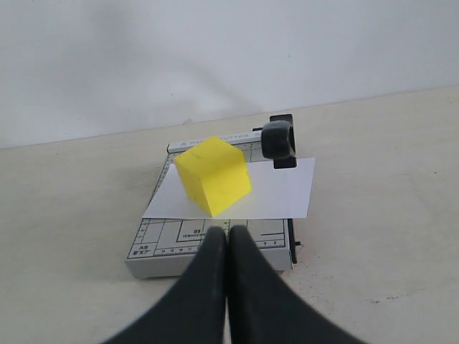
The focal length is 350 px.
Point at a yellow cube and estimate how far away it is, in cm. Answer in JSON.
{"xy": [212, 168], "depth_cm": 39.0}
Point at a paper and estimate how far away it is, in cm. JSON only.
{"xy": [280, 195], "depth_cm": 42.0}
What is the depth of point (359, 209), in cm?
42.5
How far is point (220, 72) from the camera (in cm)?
63.9
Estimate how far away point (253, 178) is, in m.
0.458
